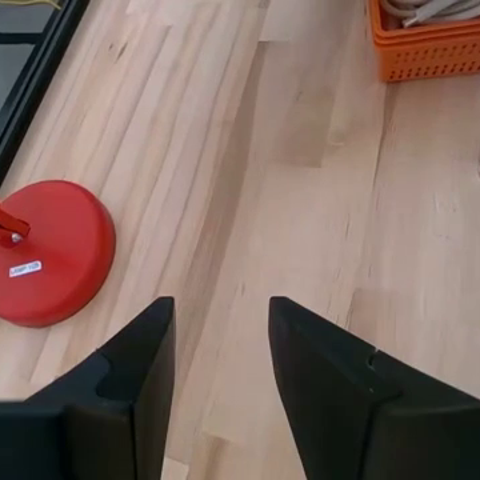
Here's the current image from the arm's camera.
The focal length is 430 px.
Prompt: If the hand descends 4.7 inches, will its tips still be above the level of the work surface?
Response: yes

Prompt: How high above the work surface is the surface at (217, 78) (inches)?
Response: Relative to the work surface, the height of the surface at (217, 78) is 0.0 inches.

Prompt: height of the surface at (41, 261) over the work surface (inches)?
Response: Measured up from the work surface, the surface at (41, 261) is at 1.1 inches.

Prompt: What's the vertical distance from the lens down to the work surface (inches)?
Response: The camera is 13.9 inches above the work surface.

